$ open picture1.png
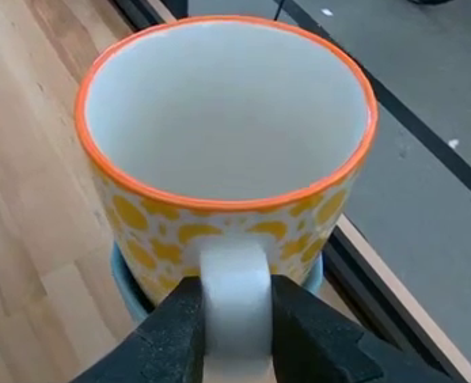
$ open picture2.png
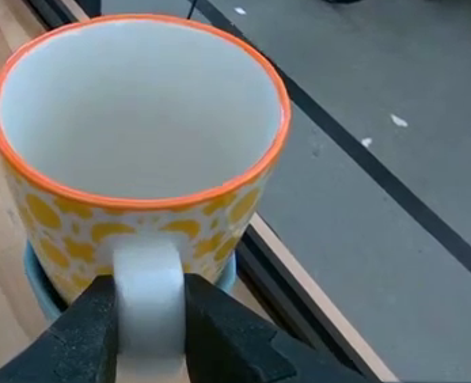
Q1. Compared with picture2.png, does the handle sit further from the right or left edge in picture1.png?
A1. left

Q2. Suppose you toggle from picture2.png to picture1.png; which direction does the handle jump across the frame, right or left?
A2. right

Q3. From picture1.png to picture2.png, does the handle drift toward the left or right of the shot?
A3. left

